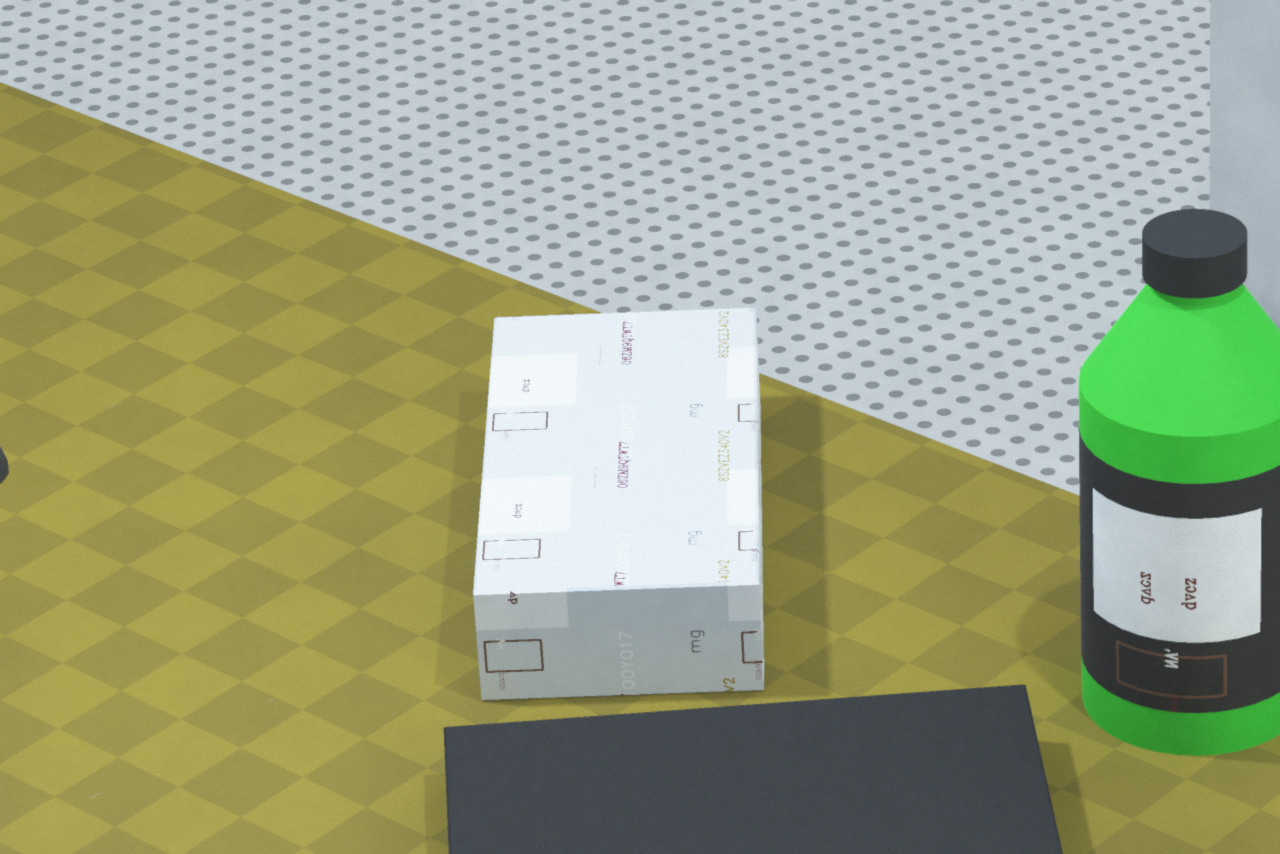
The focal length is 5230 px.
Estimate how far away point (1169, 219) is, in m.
1.496
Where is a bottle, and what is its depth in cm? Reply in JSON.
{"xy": [1183, 501], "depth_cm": 149.5}
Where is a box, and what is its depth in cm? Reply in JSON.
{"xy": [621, 507], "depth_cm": 160.1}
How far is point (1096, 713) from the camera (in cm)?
155.3
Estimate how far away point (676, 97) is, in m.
3.786
